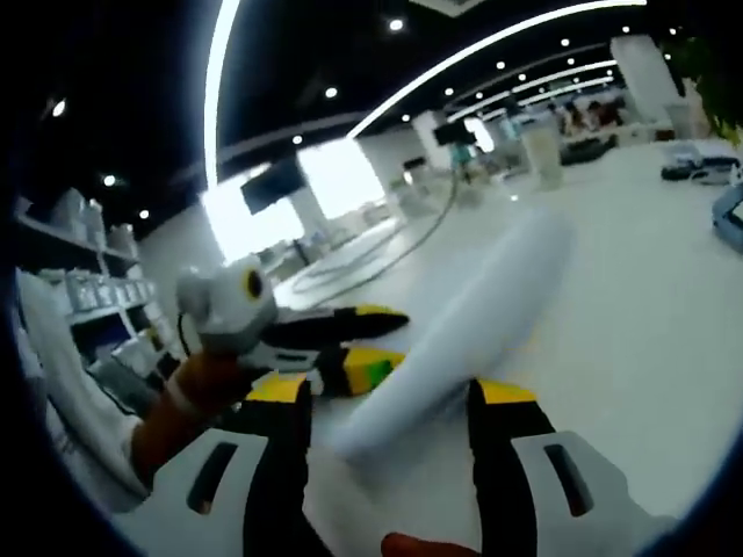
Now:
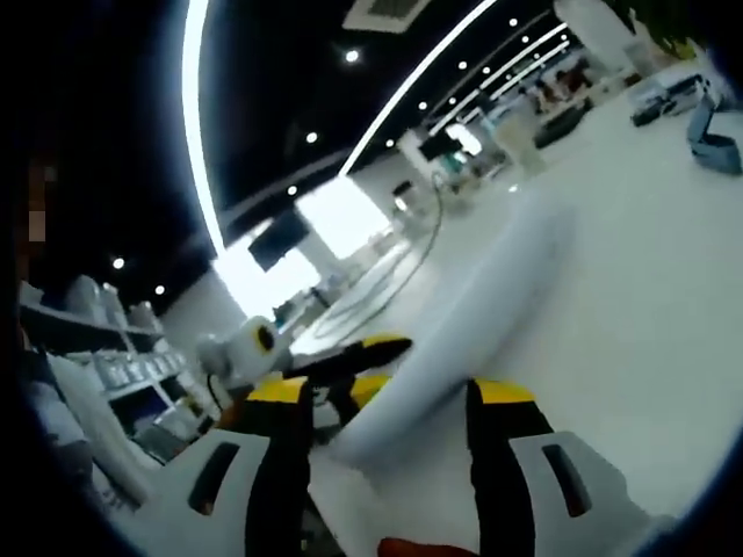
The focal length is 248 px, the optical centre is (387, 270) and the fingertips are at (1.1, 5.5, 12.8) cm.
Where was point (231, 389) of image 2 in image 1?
[205, 333]
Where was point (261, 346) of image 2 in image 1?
[249, 292]
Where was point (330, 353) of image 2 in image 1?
[317, 313]
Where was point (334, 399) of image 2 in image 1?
[322, 367]
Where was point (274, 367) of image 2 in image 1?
[259, 318]
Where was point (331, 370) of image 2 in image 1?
[318, 333]
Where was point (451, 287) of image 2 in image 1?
[451, 274]
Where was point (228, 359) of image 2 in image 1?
[208, 300]
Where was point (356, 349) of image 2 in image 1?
[347, 315]
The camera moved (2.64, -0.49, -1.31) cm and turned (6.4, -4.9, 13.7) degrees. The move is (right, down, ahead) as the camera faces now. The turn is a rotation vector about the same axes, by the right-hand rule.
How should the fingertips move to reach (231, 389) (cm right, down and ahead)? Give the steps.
In image 1: (205, 333)
Lens distortion: too large to triangulate
Depth ≈ 18.1 cm
Right of the camera ≈ -14.9 cm
Down from the camera ≈ 11.4 cm
From the fingertips = (right, down, depth) - fingertips = (-14.9, 11.4, 18.1) - (1.1, 5.5, 12.8) = (-16.0, 5.9, 5.3) cm
Between the fingers? no
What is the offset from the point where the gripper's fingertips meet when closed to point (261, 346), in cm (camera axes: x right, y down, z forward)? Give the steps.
In image 1: (249, 292)
Lens distortion: too large to triangulate
Depth ≈ 19.7 cm
Right of the camera ≈ -11.5 cm
Down from the camera ≈ 7.0 cm
From the fingertips = (right, down, depth) - fingertips = (-11.5, 7.0, 19.7) - (1.1, 5.5, 12.8) = (-12.6, 1.5, 6.9) cm
Between the fingers? no
